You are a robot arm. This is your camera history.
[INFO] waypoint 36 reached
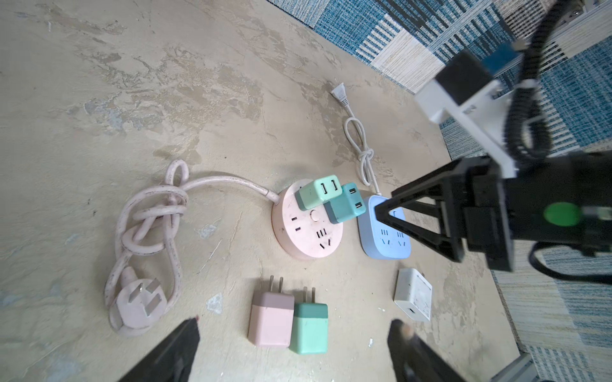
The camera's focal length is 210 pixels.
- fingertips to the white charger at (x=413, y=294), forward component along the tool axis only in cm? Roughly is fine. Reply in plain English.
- The fingertips would draw level with the white charger at (x=413, y=294) after a forward move of 17 cm.
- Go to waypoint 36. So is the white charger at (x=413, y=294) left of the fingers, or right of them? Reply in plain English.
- Relative to the end effector, the white charger at (x=413, y=294) falls on the right.
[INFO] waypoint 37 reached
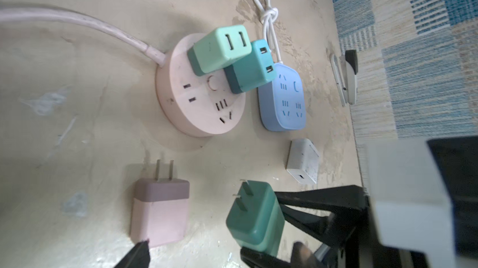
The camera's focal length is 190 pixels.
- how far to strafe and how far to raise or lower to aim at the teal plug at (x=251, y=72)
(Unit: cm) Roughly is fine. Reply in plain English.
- To center the teal plug at (x=251, y=72) on the tool axis, the gripper moves 3 cm right and 4 cm up.
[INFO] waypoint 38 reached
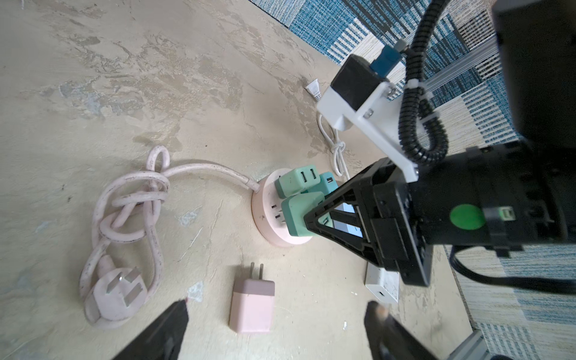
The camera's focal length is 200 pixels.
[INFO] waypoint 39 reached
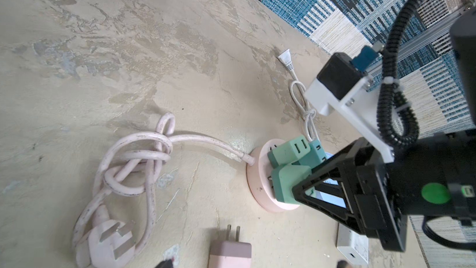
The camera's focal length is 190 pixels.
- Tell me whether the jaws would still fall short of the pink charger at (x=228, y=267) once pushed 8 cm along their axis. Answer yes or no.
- no
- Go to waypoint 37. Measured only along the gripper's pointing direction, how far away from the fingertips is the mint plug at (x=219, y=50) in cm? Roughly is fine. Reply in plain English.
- Along the tool axis, the mint plug at (x=219, y=50) sits beyond the tool tip by 10 cm.
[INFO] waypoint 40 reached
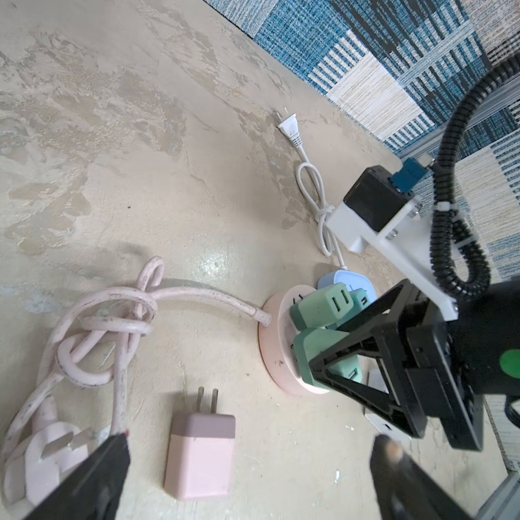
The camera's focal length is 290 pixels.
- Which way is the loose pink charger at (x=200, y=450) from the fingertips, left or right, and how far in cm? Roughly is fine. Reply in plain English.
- The lateral move that lines the hand up with the loose pink charger at (x=200, y=450) is 3 cm left.
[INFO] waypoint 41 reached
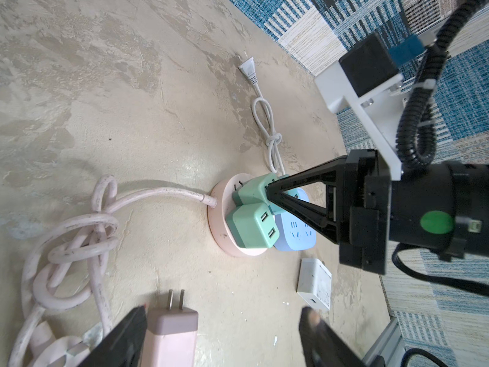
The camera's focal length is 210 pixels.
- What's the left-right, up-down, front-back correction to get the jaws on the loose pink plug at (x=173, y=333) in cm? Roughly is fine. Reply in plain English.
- In the end effector's own frame, reaching the loose pink plug at (x=173, y=333) takes a move of 4 cm left, 10 cm down and 4 cm forward.
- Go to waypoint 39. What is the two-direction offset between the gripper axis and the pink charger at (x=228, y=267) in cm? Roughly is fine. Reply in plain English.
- In the wrist camera view, aligning the jaws with the pink charger at (x=228, y=267) takes a move of 2 cm left and 11 cm down.
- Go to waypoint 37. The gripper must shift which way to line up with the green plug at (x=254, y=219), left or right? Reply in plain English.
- With respect to the fingers, the green plug at (x=254, y=219) is located on the right.
